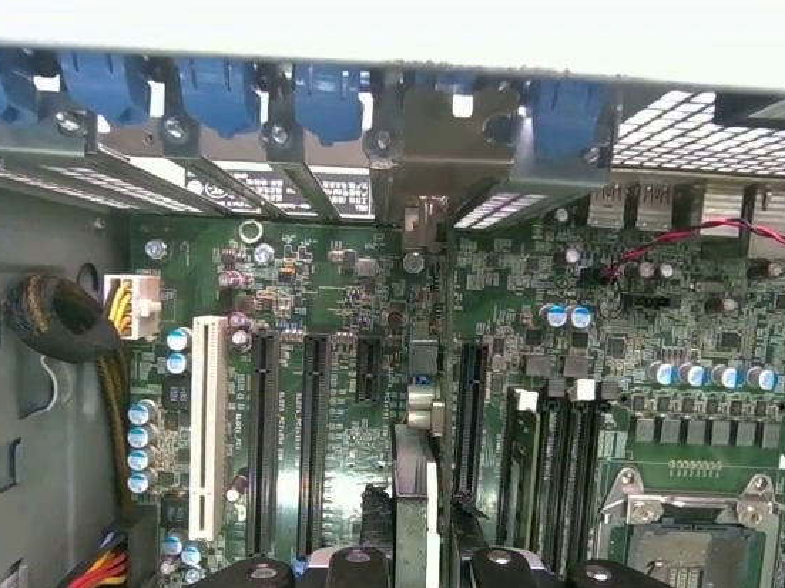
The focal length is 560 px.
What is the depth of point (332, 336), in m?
0.222
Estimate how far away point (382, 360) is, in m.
0.223
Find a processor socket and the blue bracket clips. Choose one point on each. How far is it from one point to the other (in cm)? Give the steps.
Processor socket: at (684, 526), depth ≈ 22.9 cm
Blue bracket clips: at (222, 91), depth ≈ 9.5 cm
Difference in the image plane ≈ 19.2 cm
Depth difference = 22.9 − 9.5 = 13.4 cm
Total distance = √(difference in the image plane² + depth difference²) = √(19.2² + 13.4²) = 23.4 cm
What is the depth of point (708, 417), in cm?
22.8
